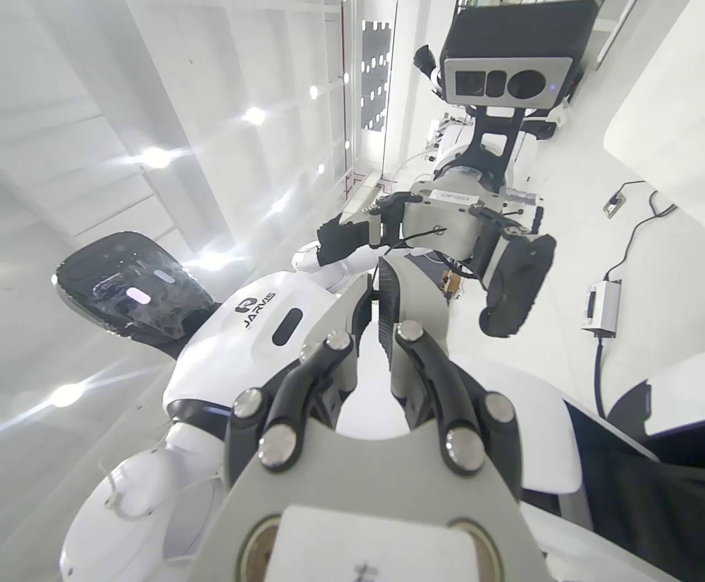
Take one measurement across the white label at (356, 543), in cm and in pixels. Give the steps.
Real size ≈ 3.7 cm
Edge pixels: (275, 543), (473, 543)
Size in the image = 473 - 275 = 198 px
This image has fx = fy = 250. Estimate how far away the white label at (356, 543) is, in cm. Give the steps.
Depth = focal length × real size / size in the image = 250 × 3.7 / 198 = 4.7 cm
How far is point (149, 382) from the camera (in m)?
3.93
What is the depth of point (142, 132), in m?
3.48
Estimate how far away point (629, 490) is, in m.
0.49
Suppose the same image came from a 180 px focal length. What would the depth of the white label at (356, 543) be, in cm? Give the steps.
Depth = focal length × real size / size in the image = 180 × 3.7 / 198 = 3.4 cm
